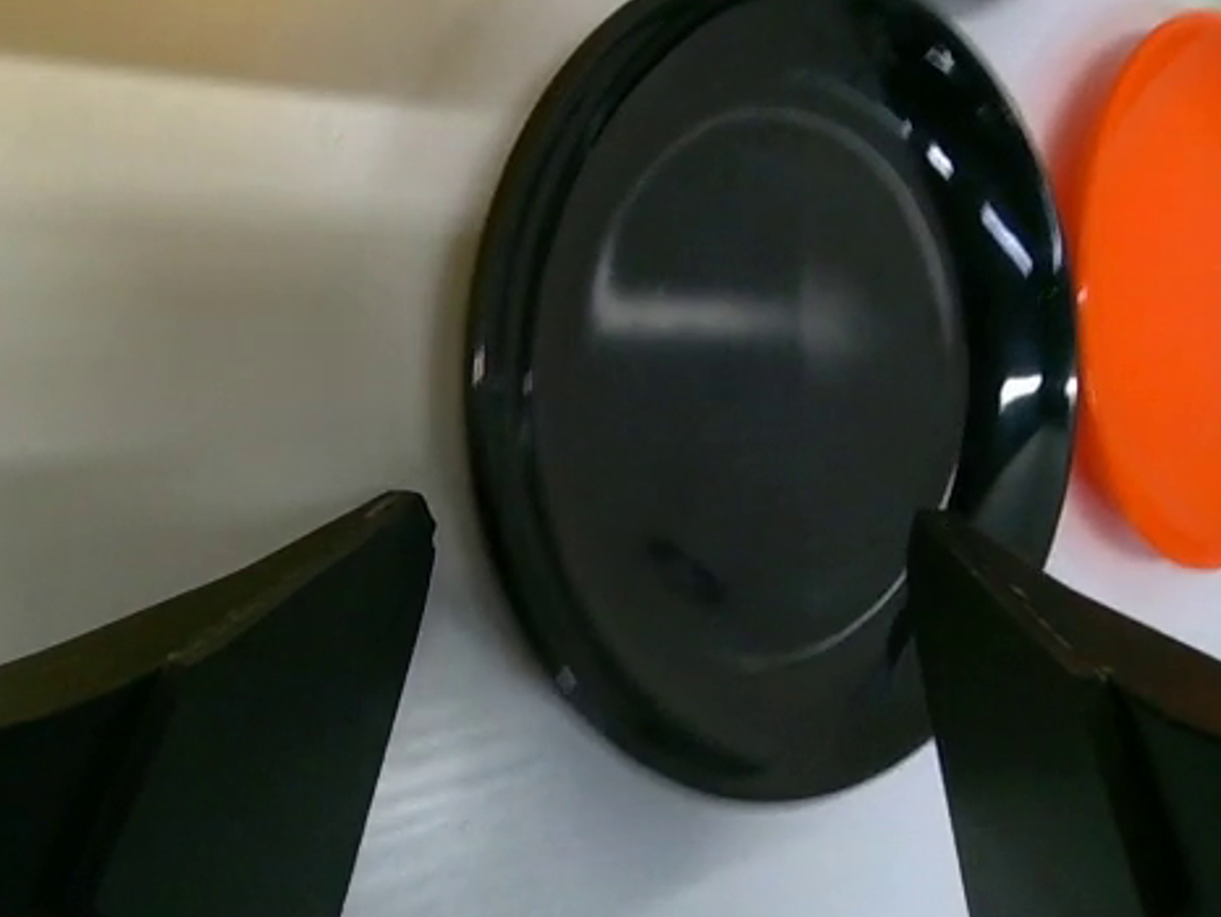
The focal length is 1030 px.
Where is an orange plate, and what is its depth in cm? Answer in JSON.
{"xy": [1203, 237], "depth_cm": 29.6}
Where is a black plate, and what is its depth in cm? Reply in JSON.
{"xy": [771, 328], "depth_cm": 19.4}
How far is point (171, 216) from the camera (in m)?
0.131
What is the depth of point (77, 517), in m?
0.126
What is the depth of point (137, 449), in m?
0.130
